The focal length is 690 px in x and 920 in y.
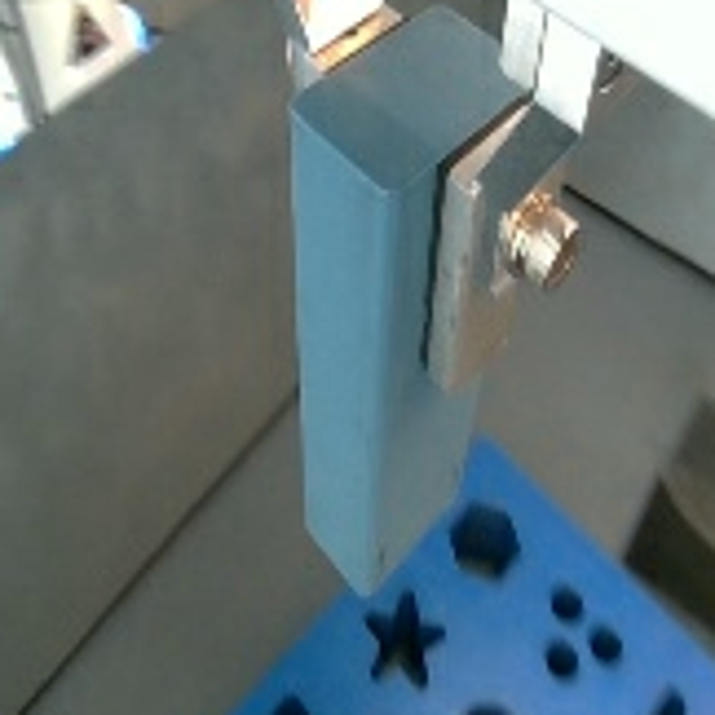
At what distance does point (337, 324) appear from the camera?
144 mm

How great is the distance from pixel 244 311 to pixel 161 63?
0.447ft

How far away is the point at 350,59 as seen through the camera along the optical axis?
13.5 cm

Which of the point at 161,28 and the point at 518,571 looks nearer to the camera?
the point at 518,571

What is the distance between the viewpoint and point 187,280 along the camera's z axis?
48.2cm

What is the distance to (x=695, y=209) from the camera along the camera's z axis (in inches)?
23.49

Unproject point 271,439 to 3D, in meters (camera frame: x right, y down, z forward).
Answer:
(-0.063, 0.046, 0.510)

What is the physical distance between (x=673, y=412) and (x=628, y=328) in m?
0.068

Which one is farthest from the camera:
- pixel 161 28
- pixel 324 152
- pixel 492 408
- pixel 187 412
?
pixel 161 28

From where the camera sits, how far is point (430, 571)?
397mm

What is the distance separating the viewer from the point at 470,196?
0.384 ft

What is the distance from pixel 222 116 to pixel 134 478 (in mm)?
202

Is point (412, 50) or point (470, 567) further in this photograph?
point (470, 567)

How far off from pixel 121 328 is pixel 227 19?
18.7 cm

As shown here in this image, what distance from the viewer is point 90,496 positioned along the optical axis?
43.2 cm

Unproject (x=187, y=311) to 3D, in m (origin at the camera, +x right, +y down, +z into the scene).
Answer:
(-0.117, -0.023, 0.480)

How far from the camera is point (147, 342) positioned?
46.1 centimetres

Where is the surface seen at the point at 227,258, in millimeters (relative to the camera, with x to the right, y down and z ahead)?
(-93, -53, 501)

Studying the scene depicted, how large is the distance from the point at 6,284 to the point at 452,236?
0.362 m

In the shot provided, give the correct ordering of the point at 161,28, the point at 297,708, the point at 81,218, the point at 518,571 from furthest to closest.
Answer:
1. the point at 161,28
2. the point at 81,218
3. the point at 518,571
4. the point at 297,708

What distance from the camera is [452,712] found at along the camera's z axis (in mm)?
353

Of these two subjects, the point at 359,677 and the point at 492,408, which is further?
the point at 492,408

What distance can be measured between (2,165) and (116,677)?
24.0 centimetres
